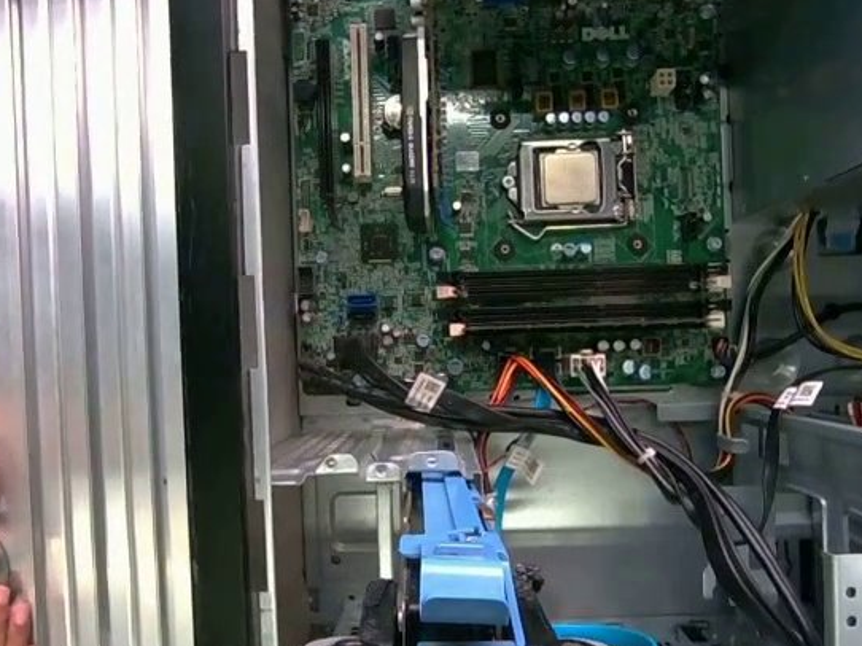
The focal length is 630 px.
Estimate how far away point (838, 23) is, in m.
0.260
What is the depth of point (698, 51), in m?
0.352
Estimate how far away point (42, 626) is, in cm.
39.2
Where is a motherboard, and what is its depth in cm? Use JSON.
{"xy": [508, 129], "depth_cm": 35.6}
